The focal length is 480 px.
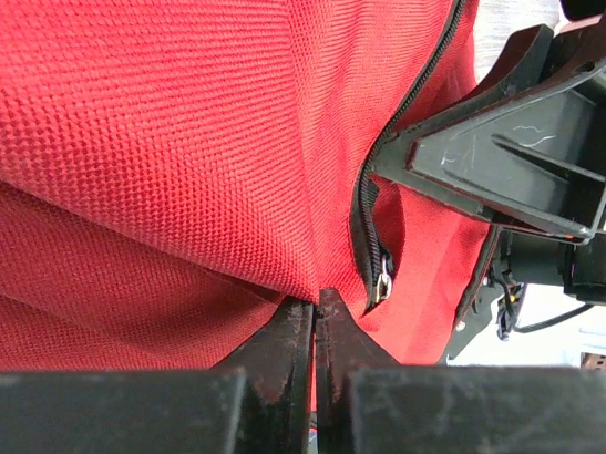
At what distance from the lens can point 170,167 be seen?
84mm

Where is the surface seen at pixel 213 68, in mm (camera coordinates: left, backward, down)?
(17, -90, -30)

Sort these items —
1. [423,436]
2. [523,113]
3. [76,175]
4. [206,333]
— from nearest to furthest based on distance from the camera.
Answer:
1. [423,436]
2. [76,175]
3. [206,333]
4. [523,113]

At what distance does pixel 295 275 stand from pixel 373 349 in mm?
33

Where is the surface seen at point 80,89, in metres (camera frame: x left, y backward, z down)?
(0.033, -0.072, -0.020)

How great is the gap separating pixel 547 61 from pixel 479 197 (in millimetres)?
90

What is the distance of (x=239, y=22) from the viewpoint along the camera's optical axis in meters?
0.09

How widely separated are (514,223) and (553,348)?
1.933ft

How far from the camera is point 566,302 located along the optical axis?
70.4 centimetres

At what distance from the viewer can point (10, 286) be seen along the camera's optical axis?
10.2 centimetres

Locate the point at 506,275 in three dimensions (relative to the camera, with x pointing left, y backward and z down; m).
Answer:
(-0.223, -0.515, 0.053)

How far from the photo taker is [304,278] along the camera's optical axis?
0.12 m

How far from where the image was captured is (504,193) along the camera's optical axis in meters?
0.18

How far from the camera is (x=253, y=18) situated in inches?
3.81

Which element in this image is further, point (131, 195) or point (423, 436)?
point (131, 195)

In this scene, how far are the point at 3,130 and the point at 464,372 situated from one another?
6.7cm

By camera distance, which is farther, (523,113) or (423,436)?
(523,113)

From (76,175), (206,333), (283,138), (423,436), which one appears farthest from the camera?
(206,333)

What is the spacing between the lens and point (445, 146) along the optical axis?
0.554ft

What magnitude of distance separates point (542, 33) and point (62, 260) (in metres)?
0.22

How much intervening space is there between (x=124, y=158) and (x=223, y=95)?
0.96 inches

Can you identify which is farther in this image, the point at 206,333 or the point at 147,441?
the point at 206,333

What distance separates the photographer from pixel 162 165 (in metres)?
0.08
